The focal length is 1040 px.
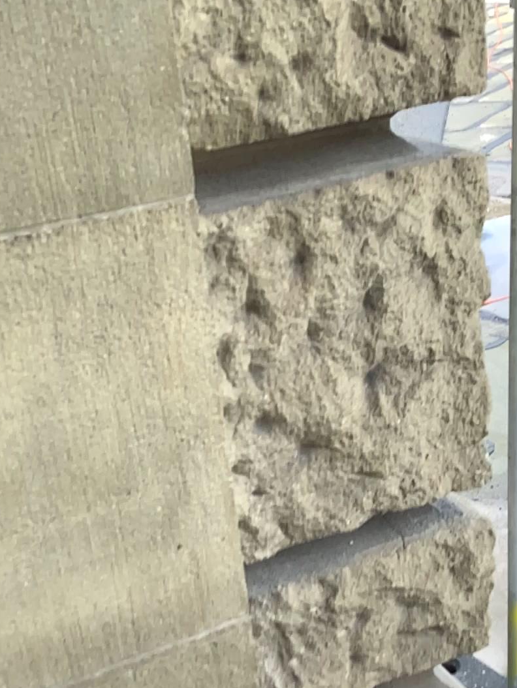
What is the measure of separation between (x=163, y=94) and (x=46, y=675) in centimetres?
63

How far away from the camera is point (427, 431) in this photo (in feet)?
4.35

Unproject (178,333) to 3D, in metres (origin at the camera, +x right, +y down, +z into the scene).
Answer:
(-0.08, -0.01, 1.06)

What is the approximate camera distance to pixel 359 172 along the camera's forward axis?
1188 millimetres

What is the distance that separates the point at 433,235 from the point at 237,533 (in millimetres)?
421

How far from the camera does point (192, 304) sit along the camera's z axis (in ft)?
3.49

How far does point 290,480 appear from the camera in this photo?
1256 millimetres

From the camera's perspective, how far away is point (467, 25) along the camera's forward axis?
1170mm

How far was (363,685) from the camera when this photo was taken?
1.42 m

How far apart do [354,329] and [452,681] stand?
2.26ft

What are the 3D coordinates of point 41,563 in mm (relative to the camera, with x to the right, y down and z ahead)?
(-227, 229, 1072)

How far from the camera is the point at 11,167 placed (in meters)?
0.94

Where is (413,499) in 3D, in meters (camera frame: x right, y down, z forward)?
(0.20, 0.20, 1.35)

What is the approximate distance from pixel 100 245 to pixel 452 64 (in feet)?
1.54

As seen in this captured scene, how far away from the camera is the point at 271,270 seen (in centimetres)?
116

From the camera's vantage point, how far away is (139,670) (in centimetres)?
117
